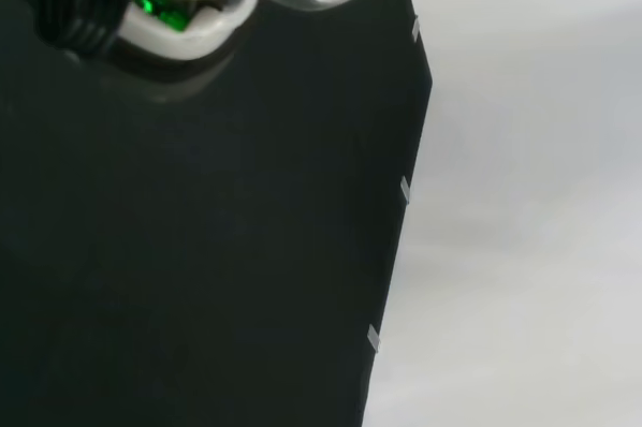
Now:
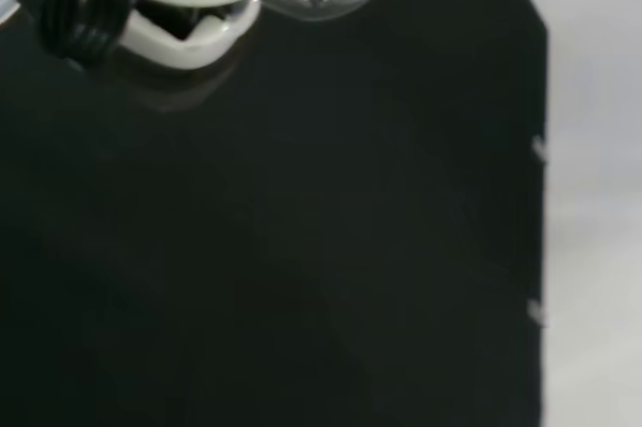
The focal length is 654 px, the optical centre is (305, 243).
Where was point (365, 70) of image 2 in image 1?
[275, 79]
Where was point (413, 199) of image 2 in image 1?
[293, 212]
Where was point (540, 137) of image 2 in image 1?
[406, 179]
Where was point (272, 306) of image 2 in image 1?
[146, 292]
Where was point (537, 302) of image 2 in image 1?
[375, 328]
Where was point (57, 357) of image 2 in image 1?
out of view
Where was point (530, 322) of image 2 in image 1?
[368, 344]
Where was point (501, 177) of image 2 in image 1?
[369, 208]
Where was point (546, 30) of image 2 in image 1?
[429, 81]
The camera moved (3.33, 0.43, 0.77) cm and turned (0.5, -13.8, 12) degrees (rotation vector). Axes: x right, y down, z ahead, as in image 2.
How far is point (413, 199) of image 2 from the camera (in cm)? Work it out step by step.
In image 1: (293, 212)
Lens distortion: small
Corrected for the turn = (293, 212) rotated by (-0.5, 13.8, -12) degrees = (446, 204)
Shift in x = 446 - 413 = 33 px
Pixels from centre = 446 - 305 = 141 px
Depth = (focal length * move right - pixels from centre * move ahead) / shift = (654 * 3.33 - 141 * 0.77) / 33 = (2177.82 - 108.57) / 33 = 2069.25 / 33 = 62.7 cm
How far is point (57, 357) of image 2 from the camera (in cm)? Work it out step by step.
In image 1: out of view, so can't triangulate
Estimated depth: about 32.7 cm
